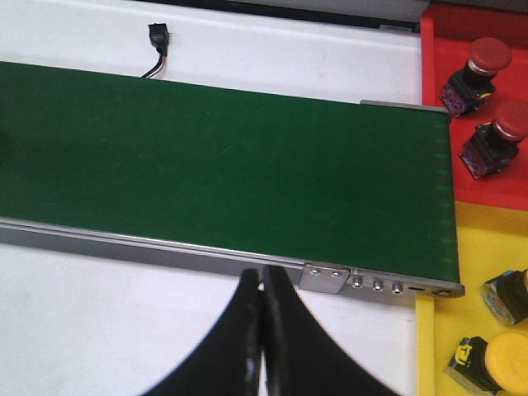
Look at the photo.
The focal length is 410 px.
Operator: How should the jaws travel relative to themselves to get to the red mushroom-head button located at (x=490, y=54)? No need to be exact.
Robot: 202 mm to the right, 55 mm up and 293 mm forward
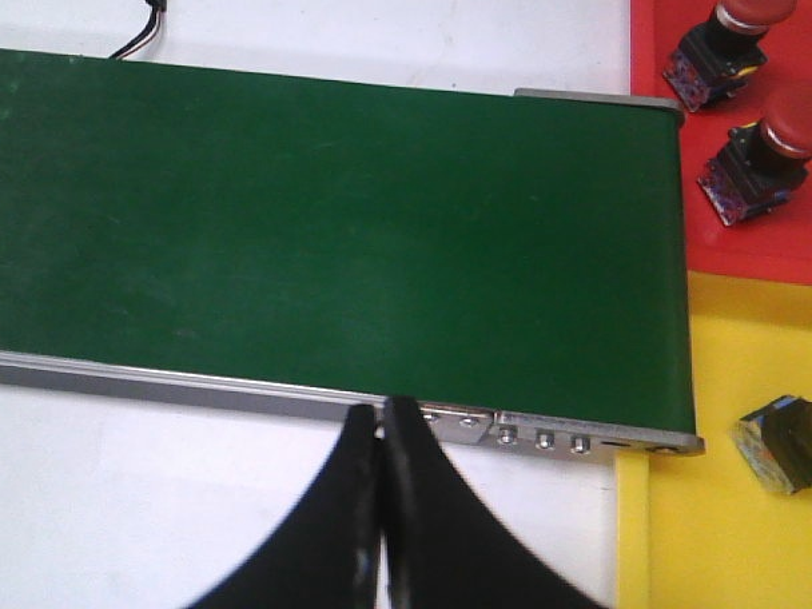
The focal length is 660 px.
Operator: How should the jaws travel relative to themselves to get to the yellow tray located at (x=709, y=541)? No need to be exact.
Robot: 144 mm to the right, 146 mm down and 139 mm forward
